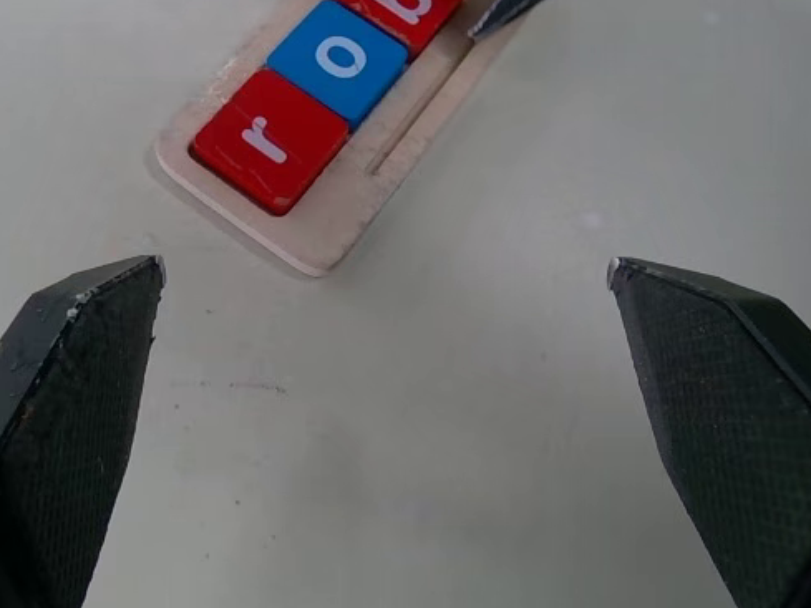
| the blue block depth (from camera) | 187 mm |
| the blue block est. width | 32 mm |
